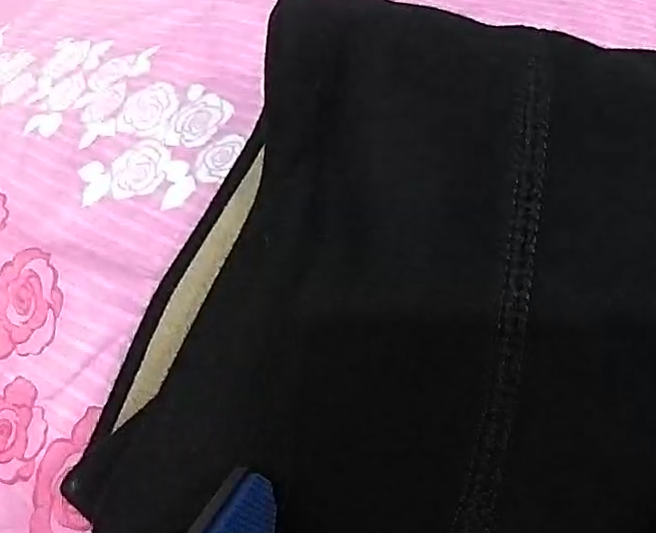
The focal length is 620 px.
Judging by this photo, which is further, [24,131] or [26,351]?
[24,131]

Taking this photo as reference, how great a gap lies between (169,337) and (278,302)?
0.03m

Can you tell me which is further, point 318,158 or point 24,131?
point 24,131

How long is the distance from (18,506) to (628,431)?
6.16 inches

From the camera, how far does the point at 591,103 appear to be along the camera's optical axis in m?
0.15

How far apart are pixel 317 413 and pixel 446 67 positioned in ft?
0.34

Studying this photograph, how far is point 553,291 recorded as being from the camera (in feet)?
0.43

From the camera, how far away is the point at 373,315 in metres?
0.14

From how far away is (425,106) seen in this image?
0.17 meters

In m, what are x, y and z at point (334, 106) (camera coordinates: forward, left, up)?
(0.180, -0.001, 0.047)

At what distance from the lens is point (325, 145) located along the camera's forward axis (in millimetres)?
176

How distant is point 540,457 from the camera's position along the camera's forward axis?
114 millimetres

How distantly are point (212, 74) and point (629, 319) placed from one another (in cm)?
17.9

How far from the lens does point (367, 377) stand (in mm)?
134

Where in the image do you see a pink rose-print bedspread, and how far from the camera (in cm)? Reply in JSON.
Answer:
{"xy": [105, 35], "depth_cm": 27.7}

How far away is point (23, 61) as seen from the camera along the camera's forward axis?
11.41 inches

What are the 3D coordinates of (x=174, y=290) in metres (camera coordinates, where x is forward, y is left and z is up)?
(0.170, 0.044, -0.006)

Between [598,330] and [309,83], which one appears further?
[309,83]
